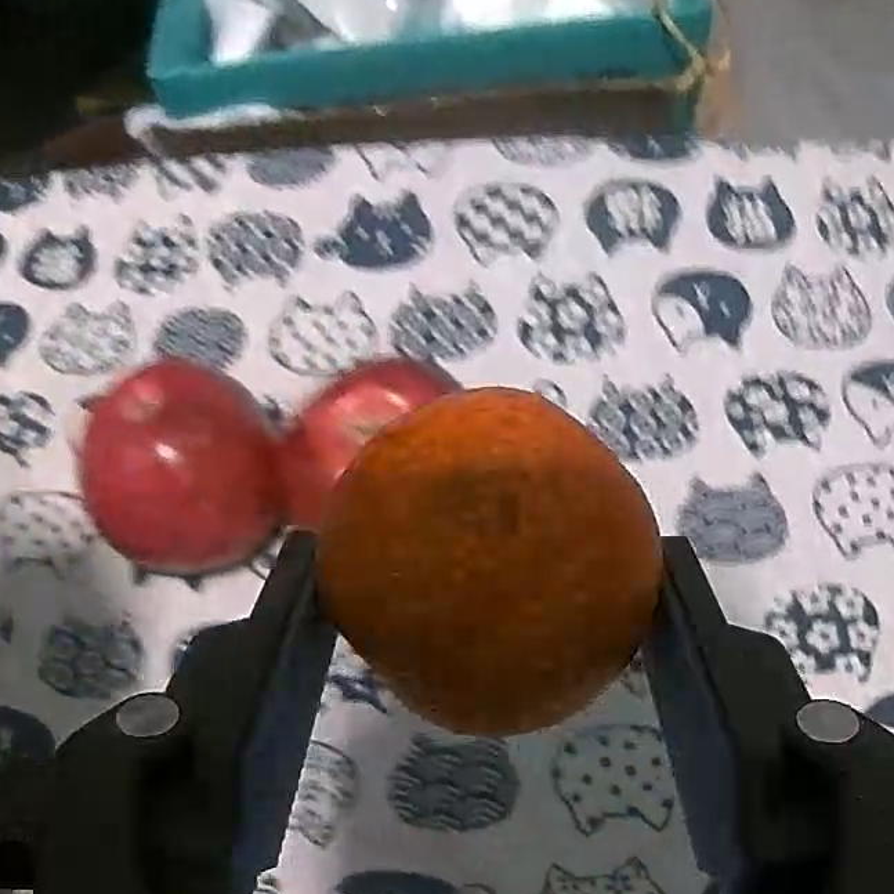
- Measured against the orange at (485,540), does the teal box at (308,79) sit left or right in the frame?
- left
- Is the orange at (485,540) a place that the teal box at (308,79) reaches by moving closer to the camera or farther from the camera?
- closer
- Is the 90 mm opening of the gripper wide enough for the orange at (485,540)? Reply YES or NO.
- YES
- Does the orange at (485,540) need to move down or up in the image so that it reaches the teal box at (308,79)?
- up
